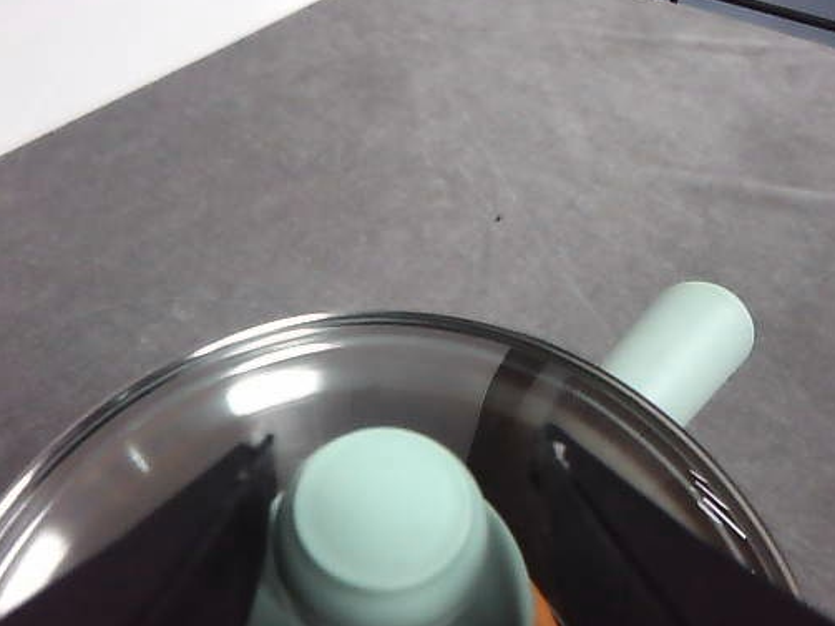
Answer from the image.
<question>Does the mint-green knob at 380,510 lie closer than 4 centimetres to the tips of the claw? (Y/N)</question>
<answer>Y</answer>
